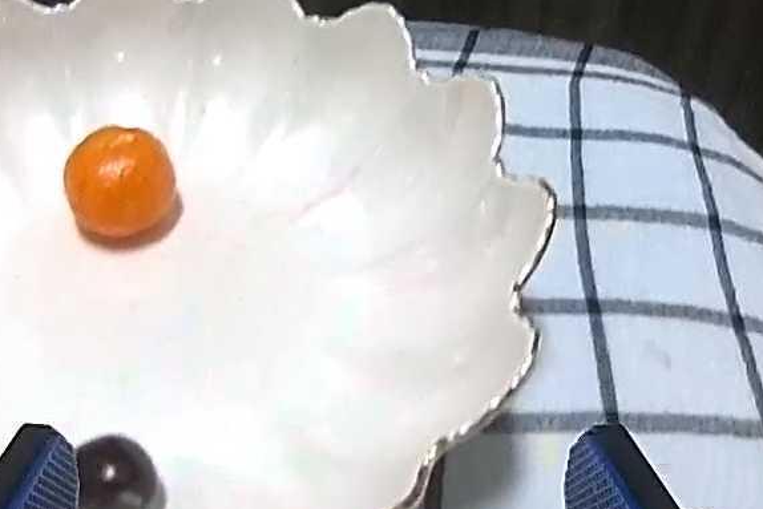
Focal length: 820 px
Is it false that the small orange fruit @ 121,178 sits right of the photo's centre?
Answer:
yes
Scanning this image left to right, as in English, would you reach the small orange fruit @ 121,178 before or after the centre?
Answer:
before
